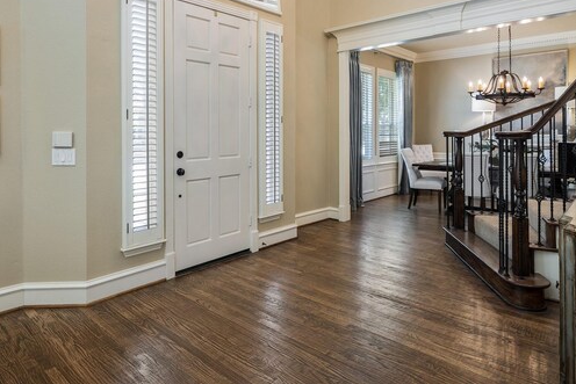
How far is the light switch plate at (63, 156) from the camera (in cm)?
283.6
